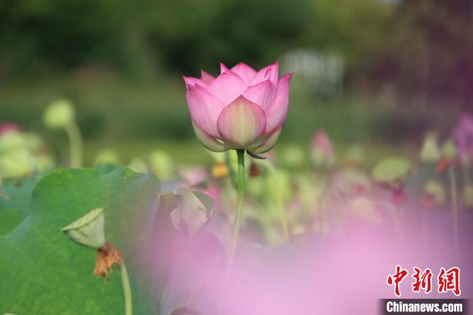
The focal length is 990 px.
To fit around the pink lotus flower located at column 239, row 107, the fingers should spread 0.15m.
